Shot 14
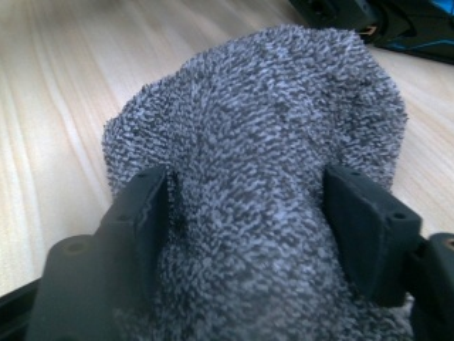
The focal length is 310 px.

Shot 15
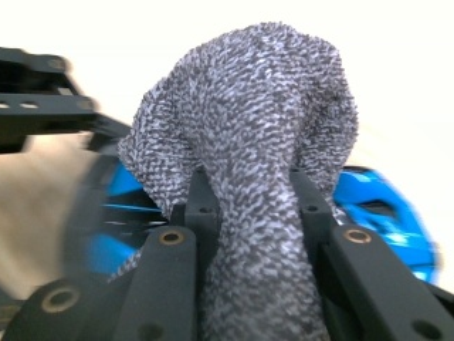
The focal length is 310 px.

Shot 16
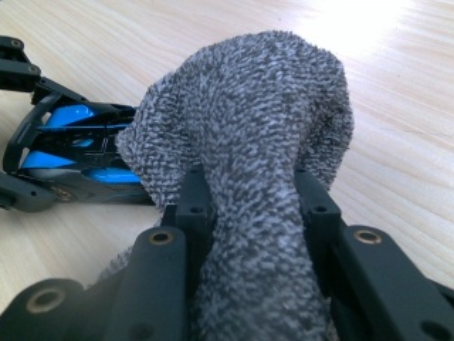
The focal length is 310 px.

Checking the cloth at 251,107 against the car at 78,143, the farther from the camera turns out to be the car.
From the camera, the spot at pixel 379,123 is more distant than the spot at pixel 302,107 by 0.123 metres.
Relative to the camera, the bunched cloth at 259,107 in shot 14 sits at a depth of 0.080 metres.
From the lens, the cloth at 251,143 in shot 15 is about 0.074 metres away.
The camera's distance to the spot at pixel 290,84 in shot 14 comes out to 0.084 metres.
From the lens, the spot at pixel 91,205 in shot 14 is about 0.124 metres away.
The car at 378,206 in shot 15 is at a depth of 0.130 metres.
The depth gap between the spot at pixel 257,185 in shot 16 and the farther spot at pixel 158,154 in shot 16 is 0.022 metres.
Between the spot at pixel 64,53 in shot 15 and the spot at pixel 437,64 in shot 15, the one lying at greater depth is the spot at pixel 64,53 in shot 15.
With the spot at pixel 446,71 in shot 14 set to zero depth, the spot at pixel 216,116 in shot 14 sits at -0.064 metres.
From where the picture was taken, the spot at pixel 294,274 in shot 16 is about 0.064 metres away.
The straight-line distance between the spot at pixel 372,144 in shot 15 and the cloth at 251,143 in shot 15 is 0.121 metres.
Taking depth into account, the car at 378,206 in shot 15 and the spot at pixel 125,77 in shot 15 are 0.173 metres apart.
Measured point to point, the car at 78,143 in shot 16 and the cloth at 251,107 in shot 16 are 0.136 metres apart.
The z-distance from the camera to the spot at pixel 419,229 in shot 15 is 0.126 metres.
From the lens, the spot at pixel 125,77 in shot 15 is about 0.209 metres away.
